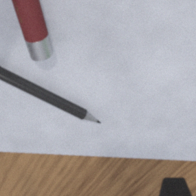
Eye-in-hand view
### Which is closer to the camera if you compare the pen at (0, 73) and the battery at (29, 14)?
The nearer one is the battery.

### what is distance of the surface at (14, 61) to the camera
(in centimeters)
21.1 centimeters.

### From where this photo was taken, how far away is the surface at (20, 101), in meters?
Maybe 0.235 meters.

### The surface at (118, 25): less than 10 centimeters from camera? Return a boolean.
false

